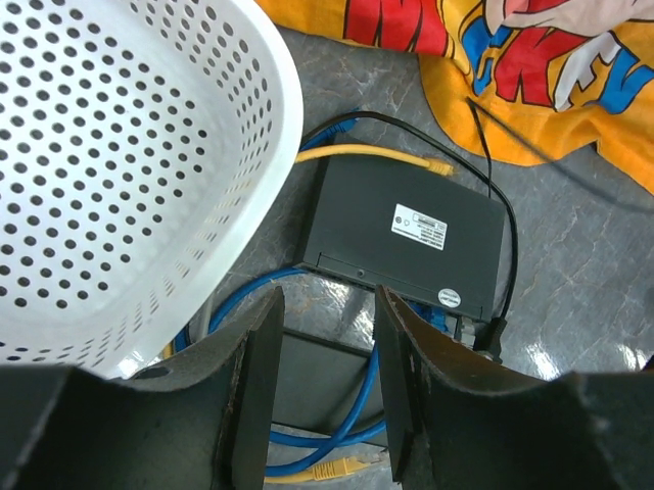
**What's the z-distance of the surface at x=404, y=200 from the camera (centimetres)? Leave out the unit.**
29.5

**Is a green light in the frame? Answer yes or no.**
no

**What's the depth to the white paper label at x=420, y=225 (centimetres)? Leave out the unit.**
29.7

